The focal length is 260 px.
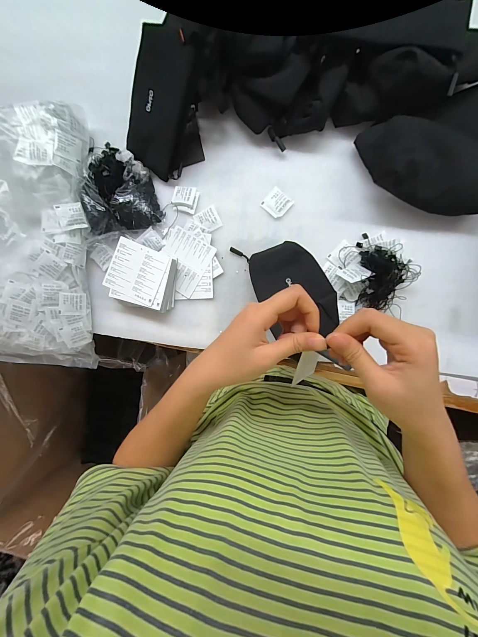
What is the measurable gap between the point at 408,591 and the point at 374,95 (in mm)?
543

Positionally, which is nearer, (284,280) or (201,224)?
(284,280)

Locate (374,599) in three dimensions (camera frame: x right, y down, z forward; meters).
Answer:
(0.084, 0.174, 0.159)

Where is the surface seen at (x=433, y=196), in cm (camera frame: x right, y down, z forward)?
(27.2, -17.1, 35.9)

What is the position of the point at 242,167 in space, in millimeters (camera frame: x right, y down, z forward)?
(6, -265, 451)

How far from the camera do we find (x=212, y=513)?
0.613 feet

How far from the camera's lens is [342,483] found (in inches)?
8.71

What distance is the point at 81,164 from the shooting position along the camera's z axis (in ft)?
1.512

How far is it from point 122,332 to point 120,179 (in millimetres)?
269

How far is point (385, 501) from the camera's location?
0.671 feet

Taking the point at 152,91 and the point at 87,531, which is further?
the point at 152,91

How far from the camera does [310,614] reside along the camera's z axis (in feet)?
0.501

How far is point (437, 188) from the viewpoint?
357mm

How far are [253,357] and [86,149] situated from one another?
51.4cm

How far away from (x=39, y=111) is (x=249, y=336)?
537 mm

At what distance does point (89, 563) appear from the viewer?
17.7 cm

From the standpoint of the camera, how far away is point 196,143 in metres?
0.457

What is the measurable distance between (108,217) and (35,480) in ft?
3.358

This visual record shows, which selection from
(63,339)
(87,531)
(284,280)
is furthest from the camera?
(63,339)

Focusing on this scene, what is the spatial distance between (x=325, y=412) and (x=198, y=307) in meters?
0.266

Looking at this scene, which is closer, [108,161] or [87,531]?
[87,531]

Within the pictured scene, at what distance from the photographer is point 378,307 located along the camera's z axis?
0.408 metres

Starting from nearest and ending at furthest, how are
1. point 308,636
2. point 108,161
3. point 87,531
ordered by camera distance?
point 308,636
point 87,531
point 108,161
